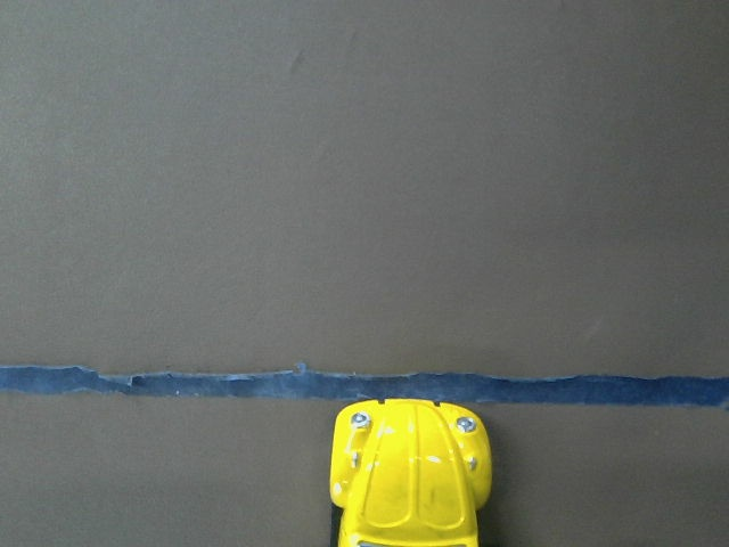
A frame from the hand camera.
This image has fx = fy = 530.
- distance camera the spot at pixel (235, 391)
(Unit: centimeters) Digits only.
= 17.4
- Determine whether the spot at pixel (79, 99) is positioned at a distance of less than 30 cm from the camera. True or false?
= true
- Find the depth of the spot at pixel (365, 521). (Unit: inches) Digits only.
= 5.7
